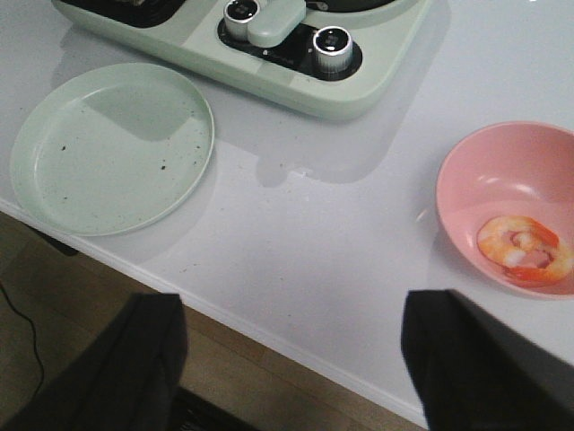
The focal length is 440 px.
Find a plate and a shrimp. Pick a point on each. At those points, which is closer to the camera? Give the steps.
Plate: pixel (114, 148), depth ≈ 41.7 cm
Shrimp: pixel (508, 238), depth ≈ 34.0 cm
Comparison: 34.0 < 41.7
Closer: shrimp
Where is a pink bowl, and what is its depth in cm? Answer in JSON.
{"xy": [511, 168], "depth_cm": 35.2}
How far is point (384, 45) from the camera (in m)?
0.38
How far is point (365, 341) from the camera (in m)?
0.33
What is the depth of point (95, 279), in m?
1.20
